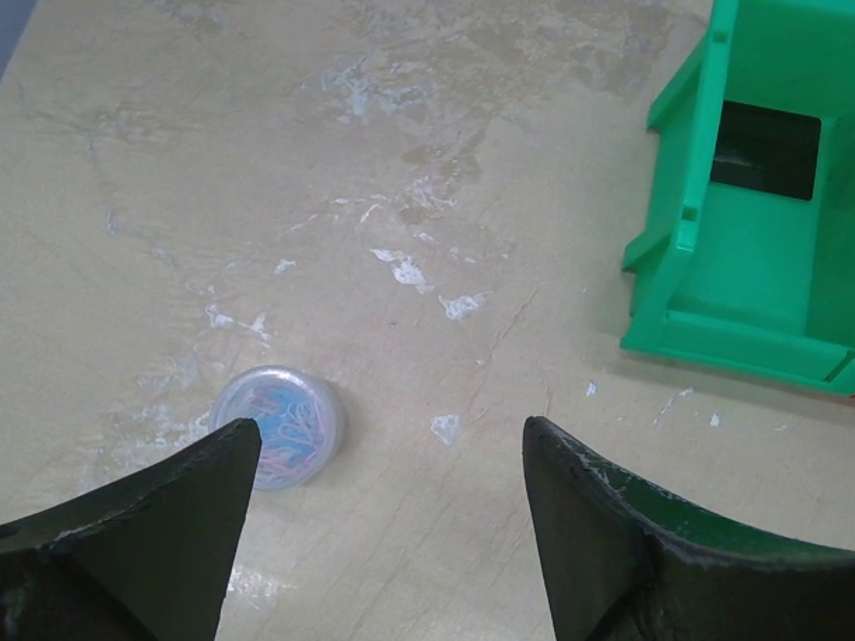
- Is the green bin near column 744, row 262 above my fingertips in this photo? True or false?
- True.
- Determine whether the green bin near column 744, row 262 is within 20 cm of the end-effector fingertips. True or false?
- False.
